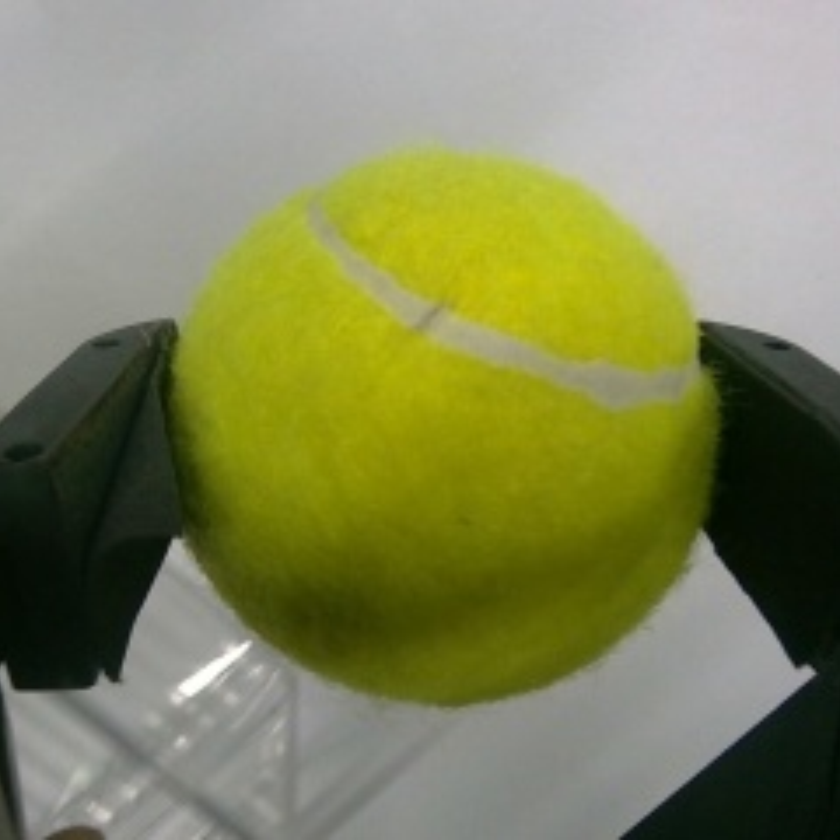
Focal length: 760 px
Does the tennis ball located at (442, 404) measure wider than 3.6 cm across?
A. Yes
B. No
A. Yes
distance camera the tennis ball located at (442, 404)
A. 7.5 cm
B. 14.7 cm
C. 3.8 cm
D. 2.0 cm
A. 7.5 cm
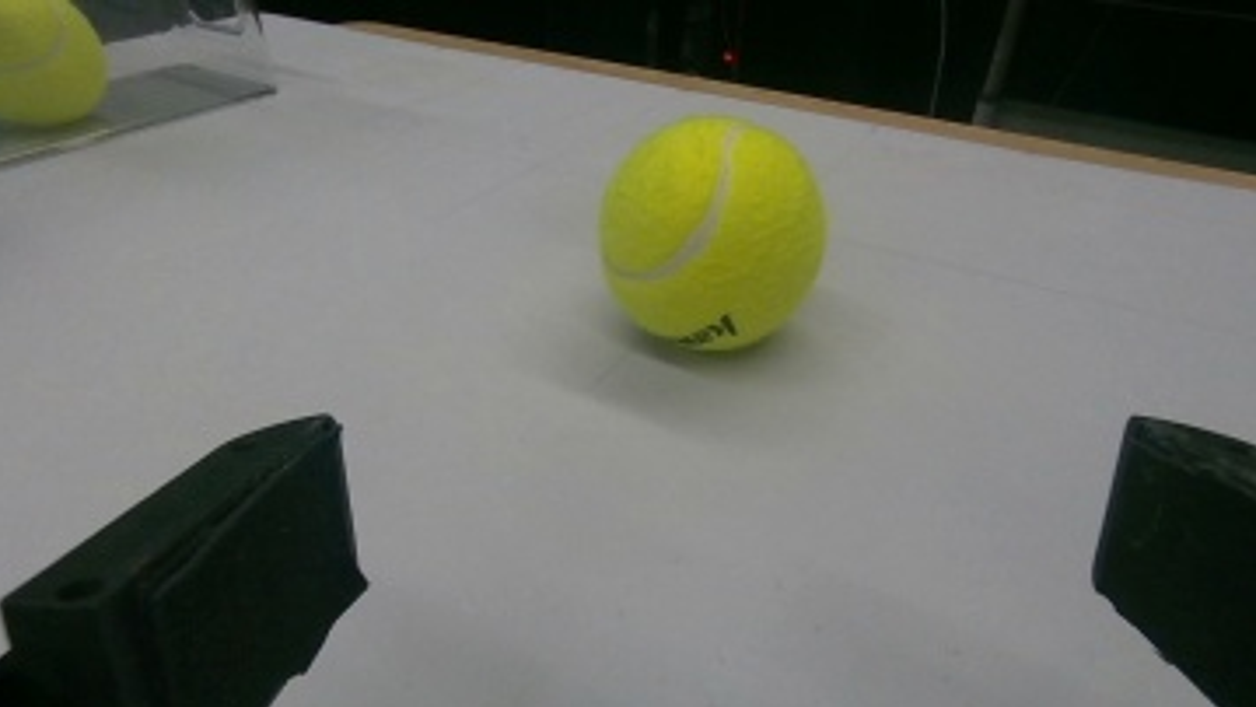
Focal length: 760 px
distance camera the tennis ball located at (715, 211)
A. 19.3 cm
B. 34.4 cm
A. 19.3 cm
